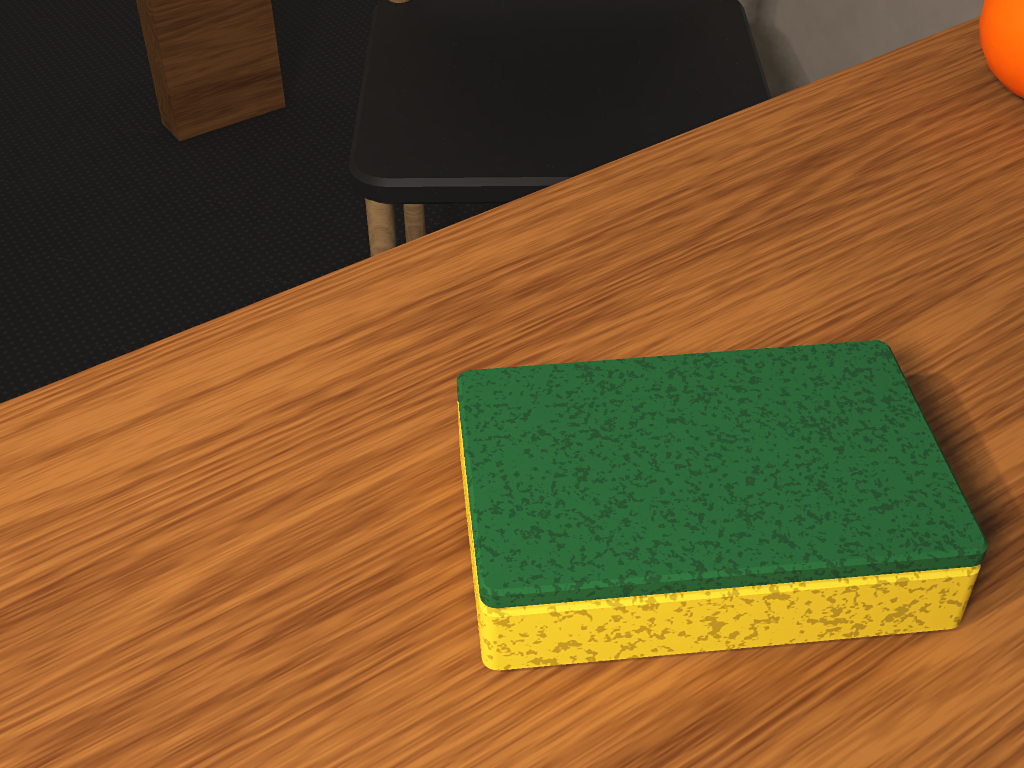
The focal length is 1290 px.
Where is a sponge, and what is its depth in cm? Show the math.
Position in the image: (707, 505)
Edge pixels: (467, 521), (954, 477)
Apparent span = √((954 - 467)² + (521 - 477)²) = 489 px
True span ≈ 11.1 cm
Depth = focal length · true span / apparent span = 1290 · 11.1 / 489 = 29.3 cm
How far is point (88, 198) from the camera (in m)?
2.053
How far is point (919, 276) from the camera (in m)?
0.398
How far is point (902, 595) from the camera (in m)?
0.286
